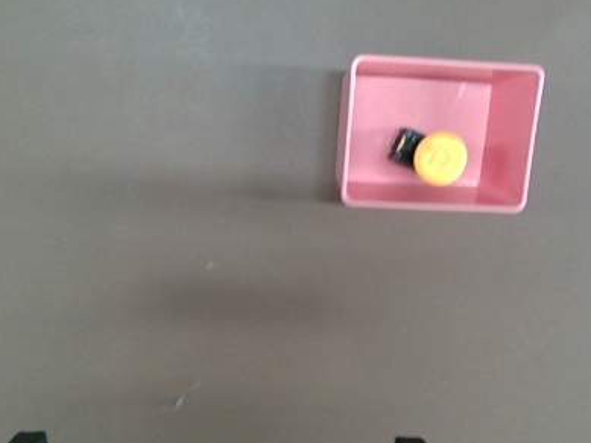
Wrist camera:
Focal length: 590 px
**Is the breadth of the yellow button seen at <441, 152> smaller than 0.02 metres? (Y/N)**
N

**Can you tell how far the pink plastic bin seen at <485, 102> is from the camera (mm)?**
Around 503 millimetres.

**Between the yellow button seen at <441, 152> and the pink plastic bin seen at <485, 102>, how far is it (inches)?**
~4.3 inches

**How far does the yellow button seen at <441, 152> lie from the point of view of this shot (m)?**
It's roughly 0.428 metres from the lens.

